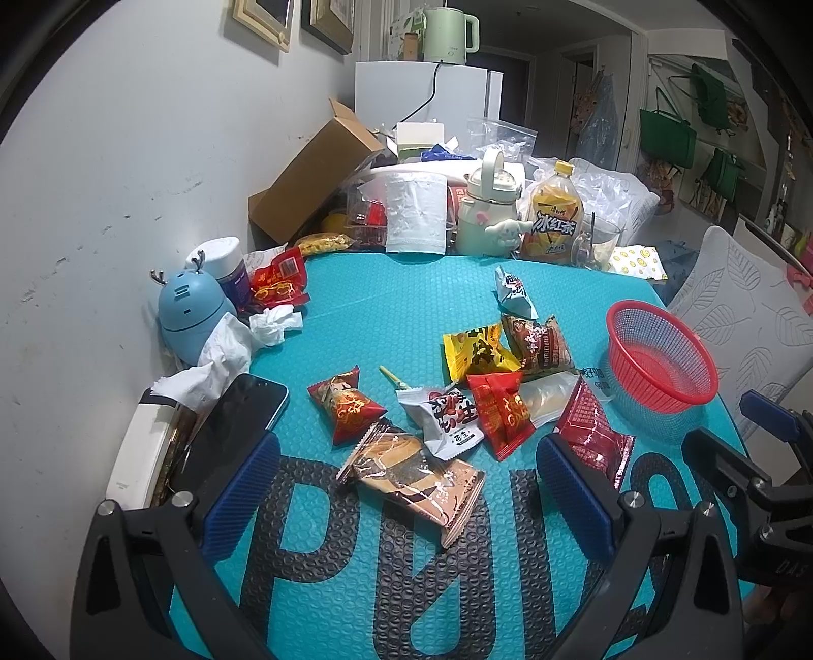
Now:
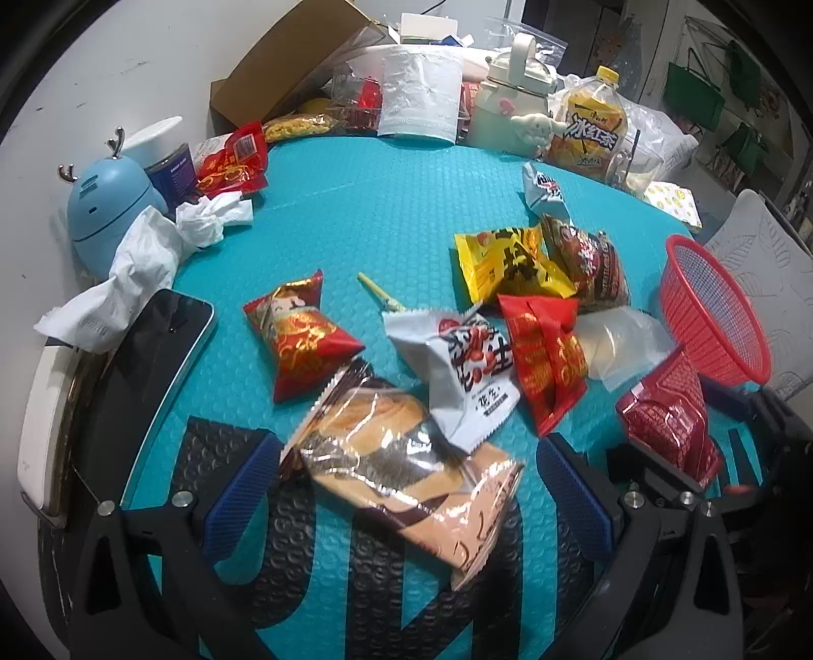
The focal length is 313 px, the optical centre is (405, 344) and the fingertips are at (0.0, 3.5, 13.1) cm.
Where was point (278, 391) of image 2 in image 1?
[336, 437]
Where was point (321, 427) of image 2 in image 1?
[364, 453]
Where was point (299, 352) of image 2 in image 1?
[349, 414]
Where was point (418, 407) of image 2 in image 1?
[418, 442]
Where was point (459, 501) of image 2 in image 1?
[442, 490]
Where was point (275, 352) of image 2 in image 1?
[334, 414]
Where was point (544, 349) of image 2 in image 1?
[496, 405]
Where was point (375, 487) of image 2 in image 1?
[395, 483]
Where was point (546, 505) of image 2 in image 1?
[506, 501]
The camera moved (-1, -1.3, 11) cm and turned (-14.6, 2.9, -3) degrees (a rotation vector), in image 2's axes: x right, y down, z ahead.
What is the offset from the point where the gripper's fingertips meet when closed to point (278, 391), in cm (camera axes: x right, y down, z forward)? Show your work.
In image 1: (336, 437)
Lens distortion: small
Corrected for the turn = (336, 437) rotated by (14.6, -2.9, 3) degrees = (320, 351)
Disparity in x = 320 − 278 = 42 px
Pixels from centre = 320 − 405 = -85 px
Depth = (focal length × move right − pixels from centre × move ahead) ÷ disparity = (313 × (-1) − (-85) × 11) ÷ 42 = (-313 − (-935)) ÷ 42 = 622 ÷ 42 = 14.8 cm
Right of the camera ≈ -6.4 cm
Down from the camera ≈ 2.4 cm
Offset = (right, down, depth) − fingertips = (-6.4, 2.4, 14.8) − (0.0, 3.5, 13.1) = (-6.4, -1.1, 1.7) cm
Is that point where the fingertips would close? no
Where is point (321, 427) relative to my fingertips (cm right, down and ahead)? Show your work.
In image 1: (364, 453)
Lens distortion: too large to triangulate
Depth by eye ≈ 12.1 cm
Right of the camera ≈ -3.4 cm
Down from the camera ≈ 3.4 cm
Offset = (right, down, depth) − fingertips = (-3.4, 3.4, 12.1) − (0.0, 3.5, 13.1) = (-3.4, -0.1, -1.0) cm
Is that point where the fingertips would close? maybe
